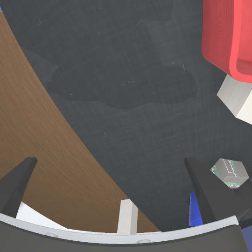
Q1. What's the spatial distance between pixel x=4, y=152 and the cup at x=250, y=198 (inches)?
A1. Around 105.9in.

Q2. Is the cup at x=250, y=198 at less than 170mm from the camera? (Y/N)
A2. N

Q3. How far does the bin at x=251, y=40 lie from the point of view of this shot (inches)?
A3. It's 4.7in away.

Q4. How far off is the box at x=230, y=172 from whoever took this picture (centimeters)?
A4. Estimated at 22.2cm.

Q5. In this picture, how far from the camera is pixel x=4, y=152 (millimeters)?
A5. Estimated at 1800mm.

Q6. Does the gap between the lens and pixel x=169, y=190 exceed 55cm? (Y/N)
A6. N

